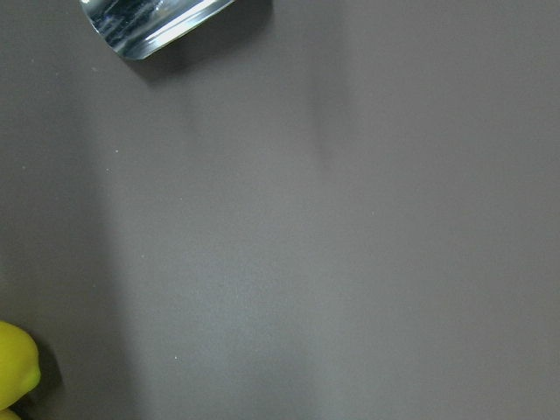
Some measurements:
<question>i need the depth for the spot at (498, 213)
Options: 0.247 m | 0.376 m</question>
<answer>0.376 m</answer>
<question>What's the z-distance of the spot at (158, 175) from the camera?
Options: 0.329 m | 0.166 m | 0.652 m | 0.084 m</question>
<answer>0.329 m</answer>
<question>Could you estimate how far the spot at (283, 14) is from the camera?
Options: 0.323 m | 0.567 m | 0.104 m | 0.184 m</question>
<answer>0.323 m</answer>
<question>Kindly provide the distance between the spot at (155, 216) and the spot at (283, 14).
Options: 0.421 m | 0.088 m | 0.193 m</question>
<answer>0.193 m</answer>
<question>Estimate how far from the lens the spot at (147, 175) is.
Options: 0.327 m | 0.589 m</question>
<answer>0.327 m</answer>
